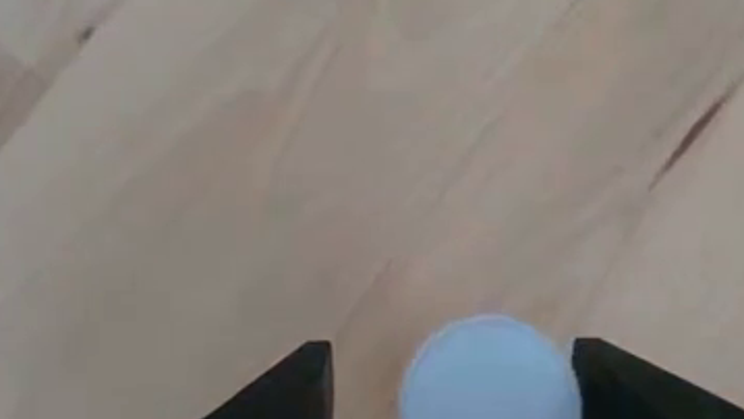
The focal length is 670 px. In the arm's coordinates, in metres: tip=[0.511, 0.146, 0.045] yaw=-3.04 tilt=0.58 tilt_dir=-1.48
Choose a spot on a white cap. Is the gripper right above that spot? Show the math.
White cap: at (492, 399)
Spot straight below the gripper: (462, 372)
Gap right in the picture ≈ 0.003 m
Gap up in the picture ≈ -0.004 m
Picture right, in the arm's axes = (cos(yaw), sin(yaw)) = (cos(-3.04), sin(-3.04)) = (-0.995, -0.101)
Picture up, in the arm's axes = (-sin(yaw), cos(yaw)) = (0.101, -0.995)
Move = gap right × picture right + gap up × picture up = 0.003 × (-0.995, -0.101) + (-0.004) × (0.101, -0.995) = (-0.003, 0.004) m
Goal = tip + move = (0.511, 0.146) + (-0.003, 0.004) = (0.508, 0.150) m
Distance to move = √((-0.003)² + 0.004²) = 0.005 m
Lined up (within 0.02 m)? 0.005 < 0.02, so yes
